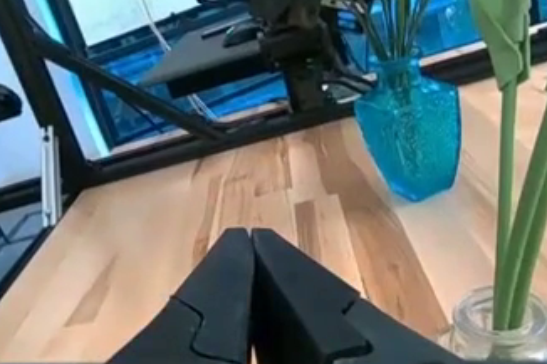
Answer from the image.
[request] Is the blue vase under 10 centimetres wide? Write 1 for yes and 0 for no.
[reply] 1
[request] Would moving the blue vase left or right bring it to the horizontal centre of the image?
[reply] left
